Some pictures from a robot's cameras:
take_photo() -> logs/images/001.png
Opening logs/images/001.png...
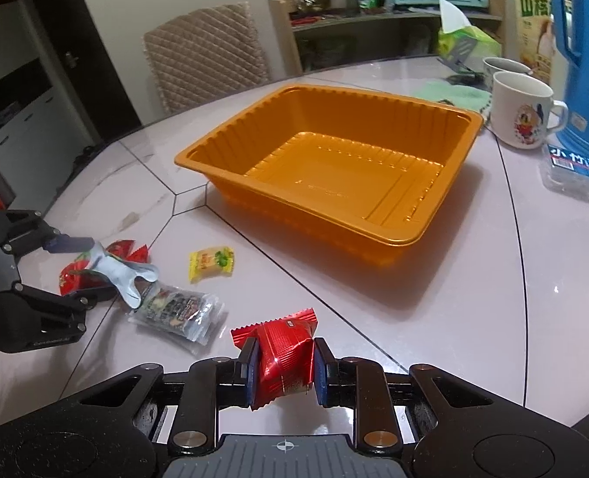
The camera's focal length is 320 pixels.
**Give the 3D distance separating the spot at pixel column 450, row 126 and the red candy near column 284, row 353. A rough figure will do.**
about 30 cm

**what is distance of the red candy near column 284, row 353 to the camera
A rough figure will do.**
about 12 cm

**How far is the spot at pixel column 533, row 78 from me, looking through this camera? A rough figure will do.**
about 31 cm

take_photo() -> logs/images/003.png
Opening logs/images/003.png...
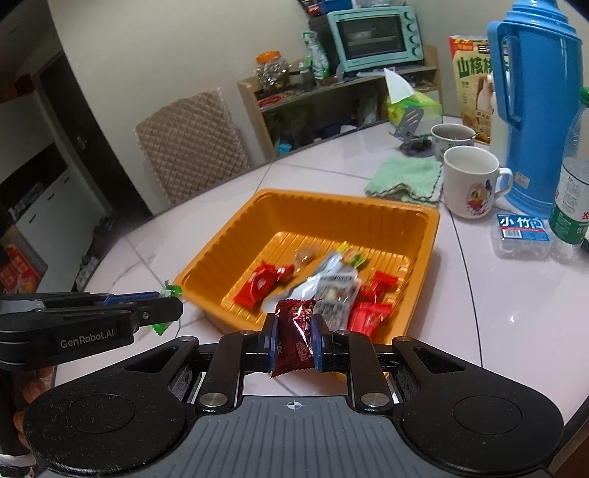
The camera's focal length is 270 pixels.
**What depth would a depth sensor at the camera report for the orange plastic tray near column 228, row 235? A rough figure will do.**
about 38 cm

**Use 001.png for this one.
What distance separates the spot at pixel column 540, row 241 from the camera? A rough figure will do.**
about 24 cm

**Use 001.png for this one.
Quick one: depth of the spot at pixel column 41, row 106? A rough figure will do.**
about 199 cm

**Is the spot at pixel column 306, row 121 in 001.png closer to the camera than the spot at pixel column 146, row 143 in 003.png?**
yes

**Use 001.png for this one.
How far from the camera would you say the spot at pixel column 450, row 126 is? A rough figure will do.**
about 31 cm

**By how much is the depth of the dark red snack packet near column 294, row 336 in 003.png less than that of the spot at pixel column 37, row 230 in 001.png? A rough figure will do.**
9 cm

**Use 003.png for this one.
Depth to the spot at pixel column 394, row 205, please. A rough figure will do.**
about 31 cm

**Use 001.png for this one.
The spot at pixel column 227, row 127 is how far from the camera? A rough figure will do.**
about 37 cm

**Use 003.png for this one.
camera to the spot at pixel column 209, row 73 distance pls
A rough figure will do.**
about 108 cm

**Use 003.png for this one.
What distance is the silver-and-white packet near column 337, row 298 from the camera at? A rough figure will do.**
about 27 cm

